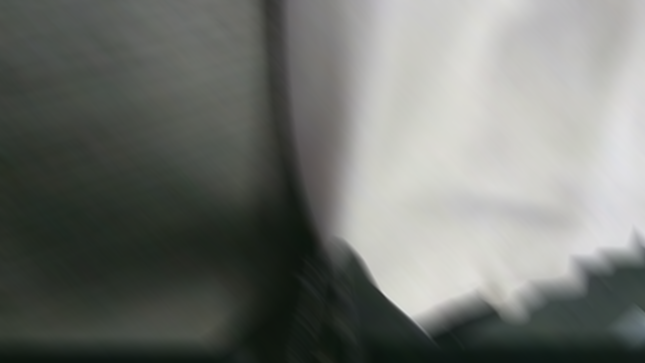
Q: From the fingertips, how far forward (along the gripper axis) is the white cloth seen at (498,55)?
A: 0.050 metres
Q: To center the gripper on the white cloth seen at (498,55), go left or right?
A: right
